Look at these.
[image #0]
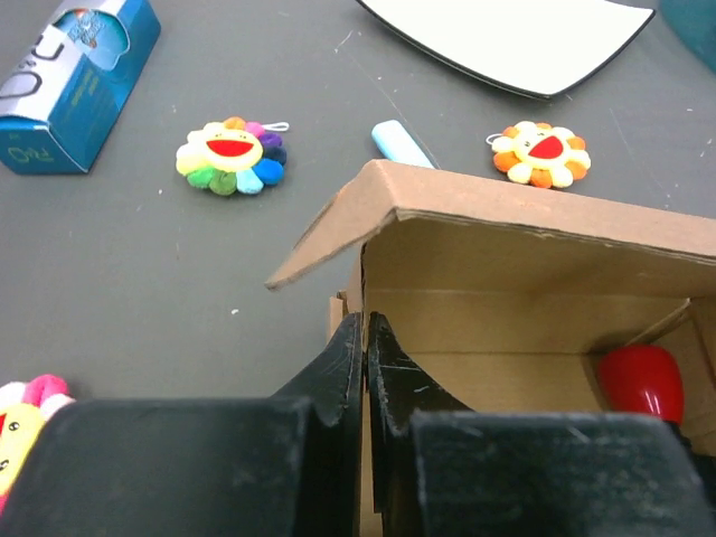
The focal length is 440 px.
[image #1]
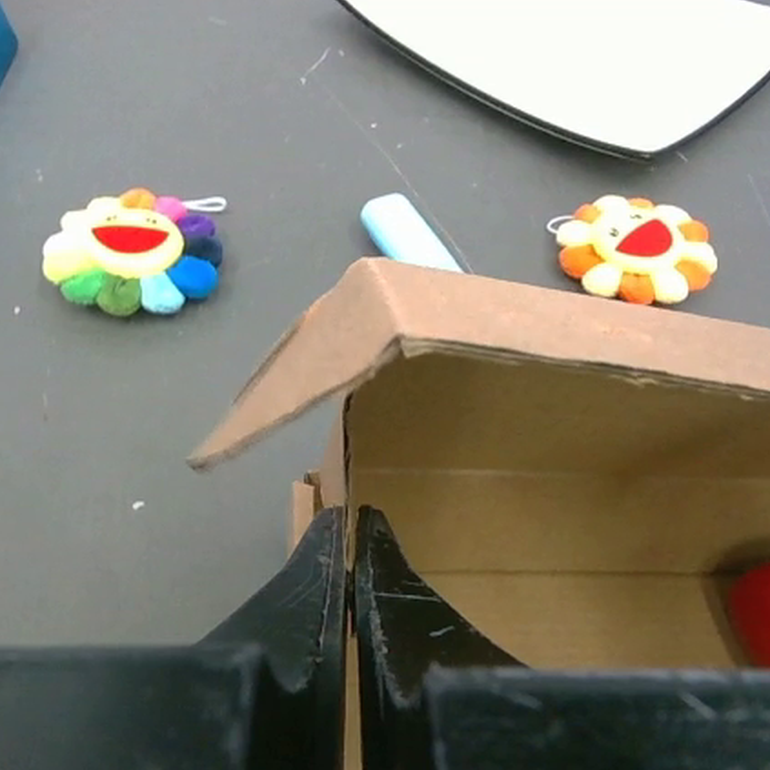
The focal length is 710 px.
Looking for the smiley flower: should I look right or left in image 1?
left
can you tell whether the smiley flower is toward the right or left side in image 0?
left
